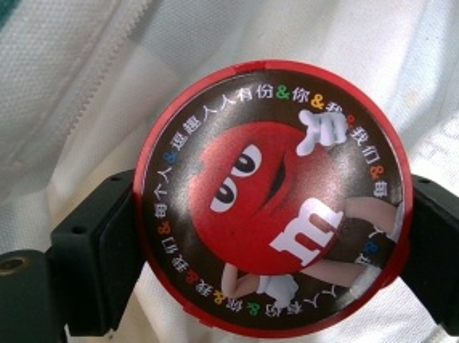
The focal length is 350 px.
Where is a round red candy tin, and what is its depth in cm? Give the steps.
Location: (273, 185)
Endpoints: (240, 64), (307, 332)
Span in the image = √((307 - 240)² + (332 - 64)²) = 276 px
Physical span ≈ 5.9 cm
Distance from the camera = focal length × physical span / span in the image = 350 × 5.9 / 276 = 7.5 cm
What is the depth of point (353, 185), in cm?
7.2
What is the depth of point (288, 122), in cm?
7.2
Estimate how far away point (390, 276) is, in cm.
7.5
